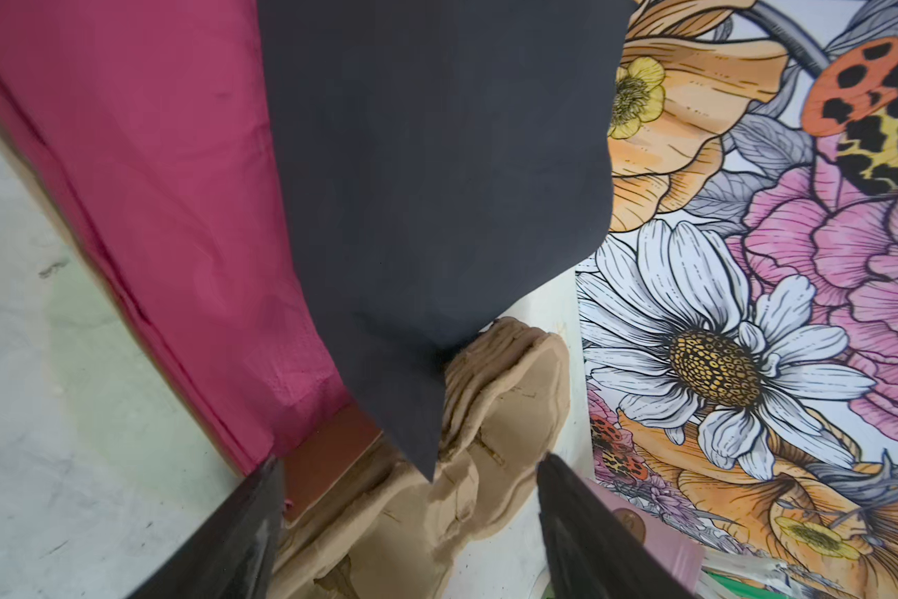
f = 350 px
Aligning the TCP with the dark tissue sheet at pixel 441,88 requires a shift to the right.
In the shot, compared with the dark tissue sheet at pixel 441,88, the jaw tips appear lower.
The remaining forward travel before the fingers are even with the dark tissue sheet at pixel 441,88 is 4 in.
